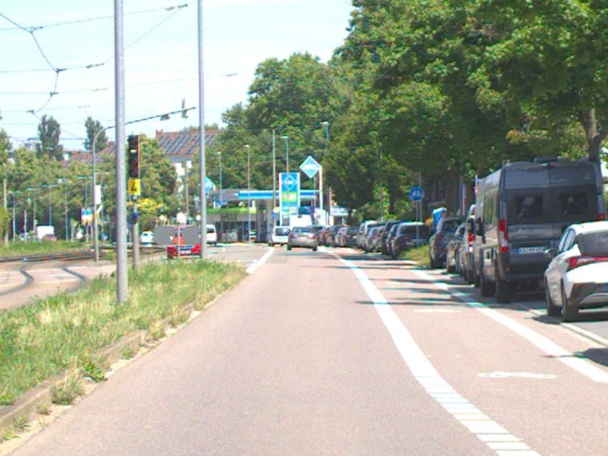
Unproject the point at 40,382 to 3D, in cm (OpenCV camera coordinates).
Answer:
(-207, 121, 2204)

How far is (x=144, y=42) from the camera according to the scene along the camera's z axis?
42.3 metres

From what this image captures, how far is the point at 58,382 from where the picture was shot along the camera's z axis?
2264cm

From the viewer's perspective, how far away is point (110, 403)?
22756 mm

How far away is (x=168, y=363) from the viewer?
2818 cm

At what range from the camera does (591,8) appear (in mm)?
48558

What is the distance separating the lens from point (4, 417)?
18736mm

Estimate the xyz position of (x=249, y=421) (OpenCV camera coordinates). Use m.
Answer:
(-0.40, 1.42, 20.65)

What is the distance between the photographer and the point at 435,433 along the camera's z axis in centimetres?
1980

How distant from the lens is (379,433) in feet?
65.1

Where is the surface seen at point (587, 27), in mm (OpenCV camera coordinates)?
(5706, -4011, 56588)

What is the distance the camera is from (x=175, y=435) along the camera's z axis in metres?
19.2
